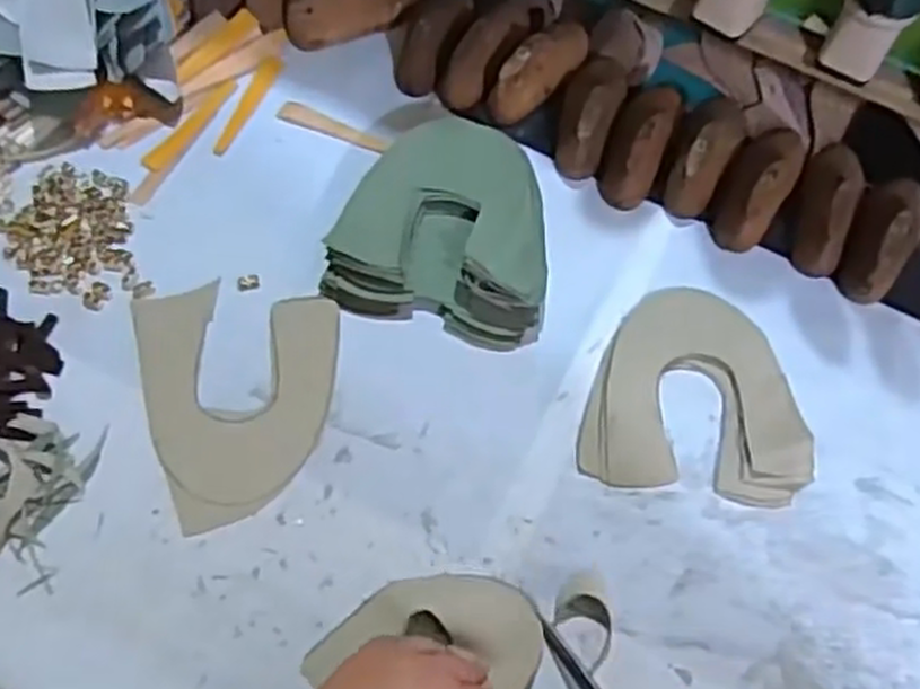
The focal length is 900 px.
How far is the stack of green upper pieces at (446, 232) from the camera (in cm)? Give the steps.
Endpoints: (451, 115), (452, 333)
Physical size ≈ 17.6 cm
Apparent size = √((452 - 451)² + (333 - 115)²) = 218 px
Distance = focal length · physical size / apparent size = 900 · 17.6 / 218 = 72.7 cm
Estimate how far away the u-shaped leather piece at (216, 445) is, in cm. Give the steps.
Endpoints: (216, 281), (214, 530)
Physical size ≈ 18.8 cm
Apparent size = √((216 - 214)² + (530 - 281)²) = 249 px
Distance = focal length · physical size / apparent size = 900 · 18.8 / 249 = 68.0 cm
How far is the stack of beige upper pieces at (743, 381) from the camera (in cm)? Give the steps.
Endpoints: (576, 445), (814, 446)
Physical size ≈ 18.4 cm
Apparent size = √((814 - 576)² + (446 - 445)²) = 238 px
Distance = focal length · physical size / apparent size = 900 · 18.4 / 238 = 69.6 cm
